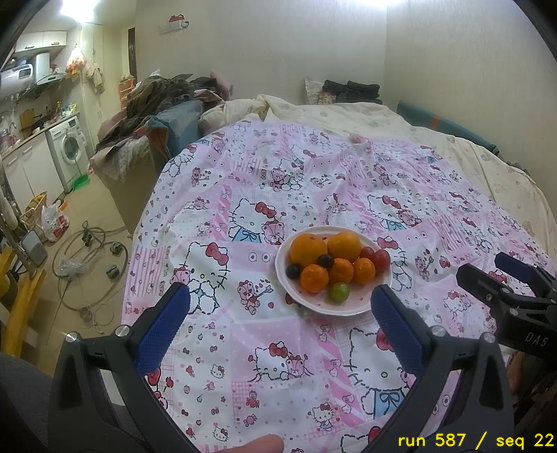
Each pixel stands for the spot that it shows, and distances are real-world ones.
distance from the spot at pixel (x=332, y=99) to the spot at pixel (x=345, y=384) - 1646 mm.
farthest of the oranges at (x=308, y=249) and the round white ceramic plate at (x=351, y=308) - The oranges.
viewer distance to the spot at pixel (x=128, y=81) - 2150 mm.
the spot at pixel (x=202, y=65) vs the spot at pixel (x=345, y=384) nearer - The spot at pixel (x=345, y=384).
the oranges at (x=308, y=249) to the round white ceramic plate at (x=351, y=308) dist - 113 mm.
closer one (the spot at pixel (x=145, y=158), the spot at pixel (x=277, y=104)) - The spot at pixel (x=145, y=158).
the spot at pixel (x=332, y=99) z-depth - 1367 mm.
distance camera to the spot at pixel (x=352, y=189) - 547 mm.
